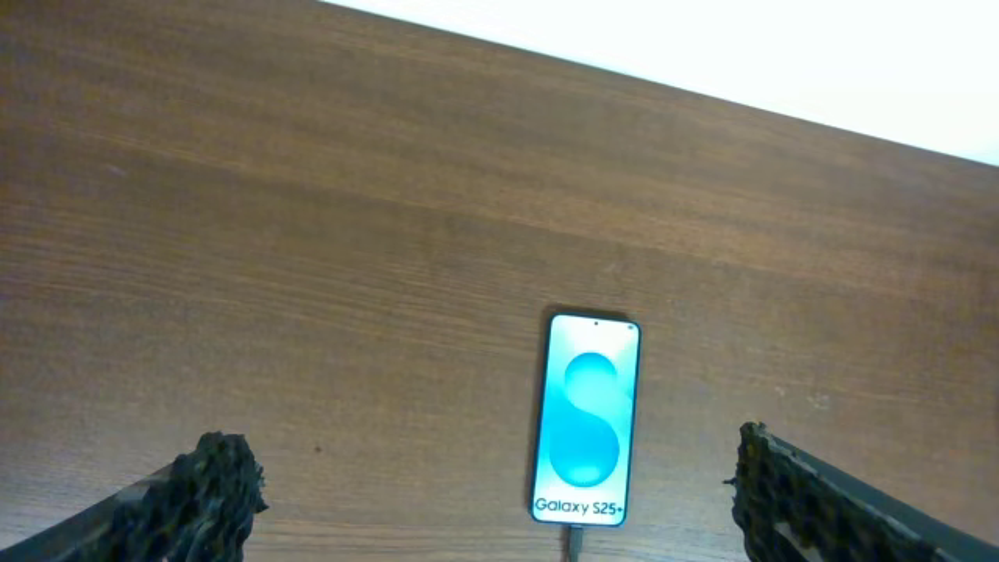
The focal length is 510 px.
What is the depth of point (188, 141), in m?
0.375
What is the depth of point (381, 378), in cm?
38.1
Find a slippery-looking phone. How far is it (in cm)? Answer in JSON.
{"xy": [590, 364], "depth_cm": 40.1}
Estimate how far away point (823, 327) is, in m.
0.451
